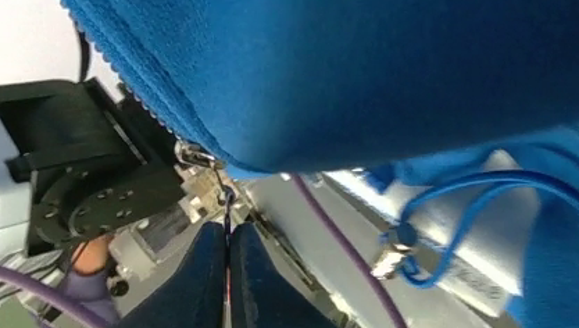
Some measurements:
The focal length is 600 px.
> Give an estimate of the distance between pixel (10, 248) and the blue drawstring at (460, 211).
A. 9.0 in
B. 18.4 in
A
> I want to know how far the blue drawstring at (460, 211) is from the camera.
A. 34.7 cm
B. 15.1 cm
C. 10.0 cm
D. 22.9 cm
B
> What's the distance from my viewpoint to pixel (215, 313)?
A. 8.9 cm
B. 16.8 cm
A
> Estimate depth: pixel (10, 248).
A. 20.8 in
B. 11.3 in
B
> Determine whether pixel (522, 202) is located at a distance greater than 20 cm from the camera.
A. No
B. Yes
A
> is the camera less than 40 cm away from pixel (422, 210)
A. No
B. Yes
B
